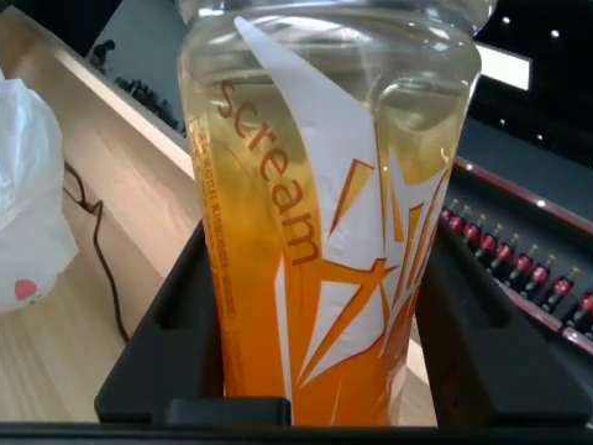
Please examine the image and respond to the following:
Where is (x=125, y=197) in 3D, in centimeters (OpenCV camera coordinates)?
(-25.6, -3.7, 59.9)

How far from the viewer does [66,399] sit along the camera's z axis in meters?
0.251

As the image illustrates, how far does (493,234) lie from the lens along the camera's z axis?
168.8 cm

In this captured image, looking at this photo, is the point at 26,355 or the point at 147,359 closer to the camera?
the point at 147,359

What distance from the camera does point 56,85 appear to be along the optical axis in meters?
0.773

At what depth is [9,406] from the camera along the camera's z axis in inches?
8.73

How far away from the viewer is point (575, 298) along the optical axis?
1.507 metres

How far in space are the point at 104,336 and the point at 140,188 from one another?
0.963ft

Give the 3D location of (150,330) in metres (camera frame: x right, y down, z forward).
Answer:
(-0.029, 0.021, 0.078)

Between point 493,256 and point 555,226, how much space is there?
246 millimetres

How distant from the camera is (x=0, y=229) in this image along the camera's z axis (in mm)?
246

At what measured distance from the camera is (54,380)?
0.852 ft

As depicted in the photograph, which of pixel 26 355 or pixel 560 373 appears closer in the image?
pixel 560 373

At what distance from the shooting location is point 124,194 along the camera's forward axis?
0.601 m

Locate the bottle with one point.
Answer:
(321,235)

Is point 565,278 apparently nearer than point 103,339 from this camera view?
No

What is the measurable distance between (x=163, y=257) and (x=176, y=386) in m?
0.496
